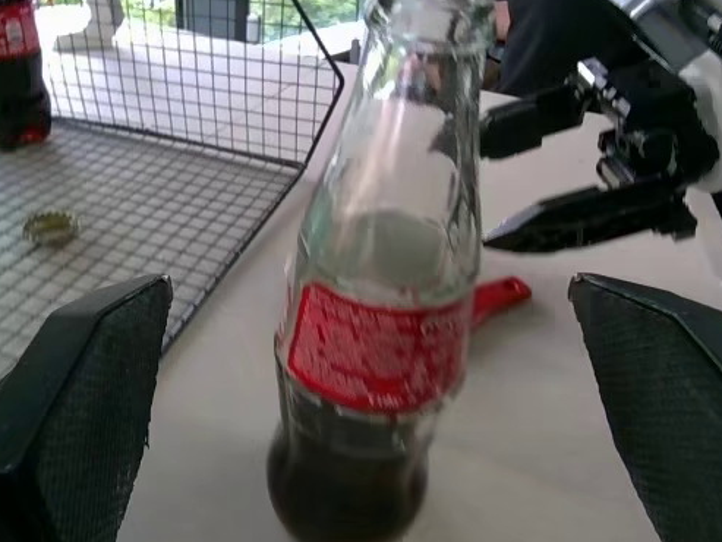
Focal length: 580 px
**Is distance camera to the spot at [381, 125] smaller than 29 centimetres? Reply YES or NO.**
YES

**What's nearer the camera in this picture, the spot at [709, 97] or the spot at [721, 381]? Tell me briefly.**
Going with the spot at [721, 381].

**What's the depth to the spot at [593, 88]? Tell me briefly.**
Around 26.8 centimetres.

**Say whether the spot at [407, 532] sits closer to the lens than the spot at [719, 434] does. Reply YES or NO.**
NO

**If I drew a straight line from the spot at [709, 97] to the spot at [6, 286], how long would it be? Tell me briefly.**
Roughly 32.0 centimetres in a straight line.

